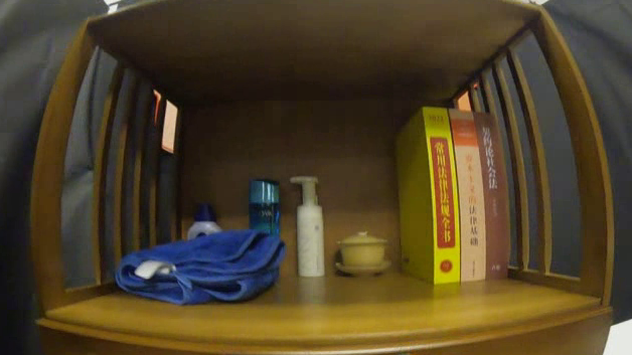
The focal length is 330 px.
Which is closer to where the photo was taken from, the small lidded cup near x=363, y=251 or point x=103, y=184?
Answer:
point x=103, y=184
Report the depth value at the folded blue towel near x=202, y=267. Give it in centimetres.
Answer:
32.9 centimetres
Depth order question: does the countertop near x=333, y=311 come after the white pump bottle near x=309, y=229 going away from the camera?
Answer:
no
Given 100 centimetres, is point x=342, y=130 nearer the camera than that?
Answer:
yes
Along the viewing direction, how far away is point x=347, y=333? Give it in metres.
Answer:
0.218 metres
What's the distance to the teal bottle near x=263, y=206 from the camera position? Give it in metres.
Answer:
0.530 metres
